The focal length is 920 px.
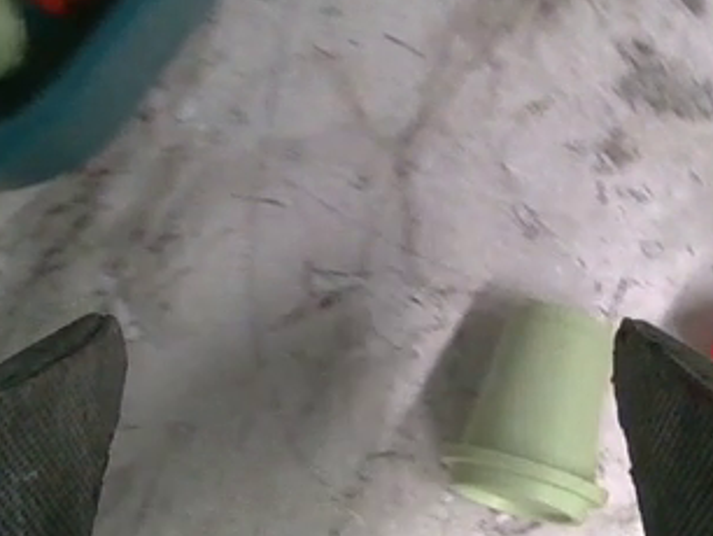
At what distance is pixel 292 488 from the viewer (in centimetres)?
22.1

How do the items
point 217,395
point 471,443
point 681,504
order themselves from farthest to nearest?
point 217,395, point 471,443, point 681,504

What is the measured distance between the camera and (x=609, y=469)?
22.1cm

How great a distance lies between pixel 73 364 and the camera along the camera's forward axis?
0.423 feet

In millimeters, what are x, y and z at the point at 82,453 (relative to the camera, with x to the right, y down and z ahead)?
(-39, 27, 133)

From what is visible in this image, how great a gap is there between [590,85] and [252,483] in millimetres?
130

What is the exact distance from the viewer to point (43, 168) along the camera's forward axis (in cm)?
19.7

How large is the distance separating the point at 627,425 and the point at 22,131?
4.50 inches

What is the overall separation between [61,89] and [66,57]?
0.069 meters

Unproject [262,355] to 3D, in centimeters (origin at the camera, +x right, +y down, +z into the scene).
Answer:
(-2.3, 2.1, 22.4)

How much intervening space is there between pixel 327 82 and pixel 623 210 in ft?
0.266

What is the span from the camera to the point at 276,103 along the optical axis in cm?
22.9

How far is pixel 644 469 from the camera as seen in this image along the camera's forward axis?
0.433 ft

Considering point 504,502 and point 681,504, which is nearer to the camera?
point 681,504

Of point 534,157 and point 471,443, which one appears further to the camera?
point 534,157

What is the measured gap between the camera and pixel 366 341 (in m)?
0.224

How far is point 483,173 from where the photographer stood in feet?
0.748

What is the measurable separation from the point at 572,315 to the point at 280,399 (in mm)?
72

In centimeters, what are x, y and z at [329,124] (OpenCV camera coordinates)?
(-0.7, -3.6, 22.9)

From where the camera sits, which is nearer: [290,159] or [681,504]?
[681,504]

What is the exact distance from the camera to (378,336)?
22.4 cm

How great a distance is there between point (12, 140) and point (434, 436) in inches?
4.66

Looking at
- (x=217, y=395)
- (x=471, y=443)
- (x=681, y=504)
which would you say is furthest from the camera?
(x=217, y=395)
